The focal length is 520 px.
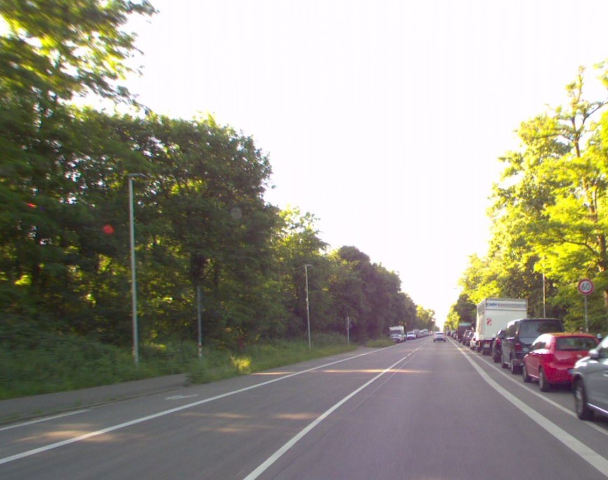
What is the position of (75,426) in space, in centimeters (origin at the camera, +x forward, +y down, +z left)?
(1071, 359, 426)

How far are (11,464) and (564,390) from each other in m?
11.3

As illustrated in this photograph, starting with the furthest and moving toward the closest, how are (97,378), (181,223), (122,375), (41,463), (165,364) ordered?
(181,223), (165,364), (122,375), (97,378), (41,463)

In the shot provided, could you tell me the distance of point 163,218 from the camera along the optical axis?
31171 mm

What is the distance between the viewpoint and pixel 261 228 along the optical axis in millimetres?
33640

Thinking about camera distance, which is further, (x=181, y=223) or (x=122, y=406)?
(x=181, y=223)

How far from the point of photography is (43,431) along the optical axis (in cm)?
1047

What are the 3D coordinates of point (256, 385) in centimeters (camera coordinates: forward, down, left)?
(1696, 464, 144)

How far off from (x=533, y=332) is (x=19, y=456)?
1442cm

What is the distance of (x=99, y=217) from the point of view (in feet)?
85.9

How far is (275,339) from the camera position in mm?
50922

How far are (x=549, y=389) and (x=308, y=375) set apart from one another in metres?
9.73

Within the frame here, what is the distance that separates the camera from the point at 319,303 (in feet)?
188

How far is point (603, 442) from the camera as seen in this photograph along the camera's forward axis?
20.2 feet

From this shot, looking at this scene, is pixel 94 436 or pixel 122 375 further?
pixel 122 375

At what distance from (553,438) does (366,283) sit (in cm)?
6806

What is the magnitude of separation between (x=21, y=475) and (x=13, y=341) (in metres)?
15.0

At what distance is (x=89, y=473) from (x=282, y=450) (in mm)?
2220

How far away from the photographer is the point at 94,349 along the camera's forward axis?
2196 cm

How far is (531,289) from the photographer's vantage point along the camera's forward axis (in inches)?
1703

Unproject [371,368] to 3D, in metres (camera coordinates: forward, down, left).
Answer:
(21.65, 5.39, -2.94)

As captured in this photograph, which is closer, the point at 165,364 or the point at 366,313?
the point at 165,364

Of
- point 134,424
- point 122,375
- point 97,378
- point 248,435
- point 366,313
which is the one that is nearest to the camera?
point 248,435
